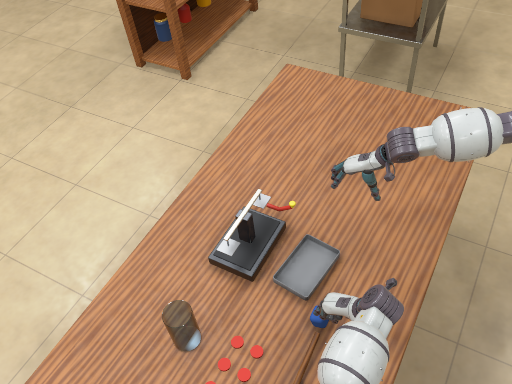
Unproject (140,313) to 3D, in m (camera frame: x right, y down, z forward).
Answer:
(-0.386, 0.406, 1.639)

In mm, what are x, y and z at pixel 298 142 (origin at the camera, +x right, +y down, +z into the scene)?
(184, -214, 2121)

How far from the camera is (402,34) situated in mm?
3170

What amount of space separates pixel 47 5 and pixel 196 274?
420.3cm

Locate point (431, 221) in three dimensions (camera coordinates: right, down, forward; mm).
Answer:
(640, 108, 1788)

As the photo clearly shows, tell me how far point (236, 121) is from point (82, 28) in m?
2.043

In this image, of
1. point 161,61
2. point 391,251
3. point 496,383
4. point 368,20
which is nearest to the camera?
point 391,251

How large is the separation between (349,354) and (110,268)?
1913 mm

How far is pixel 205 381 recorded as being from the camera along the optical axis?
1471 mm

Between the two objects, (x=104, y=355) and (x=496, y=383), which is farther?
(x=496, y=383)

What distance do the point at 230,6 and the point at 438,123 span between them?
3.443 m

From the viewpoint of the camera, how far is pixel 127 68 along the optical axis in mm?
3994

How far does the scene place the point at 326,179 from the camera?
1.966 metres

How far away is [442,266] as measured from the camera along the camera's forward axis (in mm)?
2548

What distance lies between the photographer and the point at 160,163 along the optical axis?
3.229m

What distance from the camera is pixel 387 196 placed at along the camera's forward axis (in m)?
1.882

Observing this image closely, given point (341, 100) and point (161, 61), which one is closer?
point (341, 100)

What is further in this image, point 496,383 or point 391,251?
point 496,383

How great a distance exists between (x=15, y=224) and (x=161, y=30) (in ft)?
5.769

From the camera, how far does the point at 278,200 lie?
6.281ft

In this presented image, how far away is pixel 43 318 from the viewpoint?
2.541m

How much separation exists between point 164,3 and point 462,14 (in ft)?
8.140

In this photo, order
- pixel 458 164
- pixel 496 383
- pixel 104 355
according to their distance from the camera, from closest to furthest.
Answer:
1. pixel 104 355
2. pixel 458 164
3. pixel 496 383
